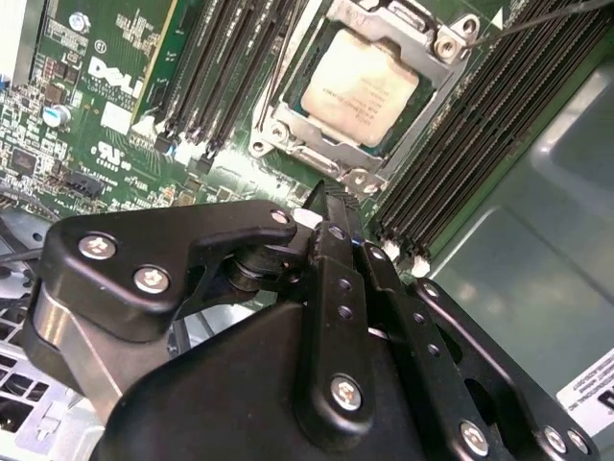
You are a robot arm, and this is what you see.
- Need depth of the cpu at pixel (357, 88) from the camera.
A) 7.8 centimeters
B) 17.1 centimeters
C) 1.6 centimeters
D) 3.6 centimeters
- B)
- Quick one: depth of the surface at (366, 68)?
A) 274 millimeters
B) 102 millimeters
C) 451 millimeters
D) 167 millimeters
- D)
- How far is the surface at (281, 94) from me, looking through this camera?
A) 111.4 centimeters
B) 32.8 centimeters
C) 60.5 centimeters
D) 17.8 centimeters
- D)
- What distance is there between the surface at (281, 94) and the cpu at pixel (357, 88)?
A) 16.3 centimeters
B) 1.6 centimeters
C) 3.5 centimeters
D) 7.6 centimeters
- C)
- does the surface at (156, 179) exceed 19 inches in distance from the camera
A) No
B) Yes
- A)
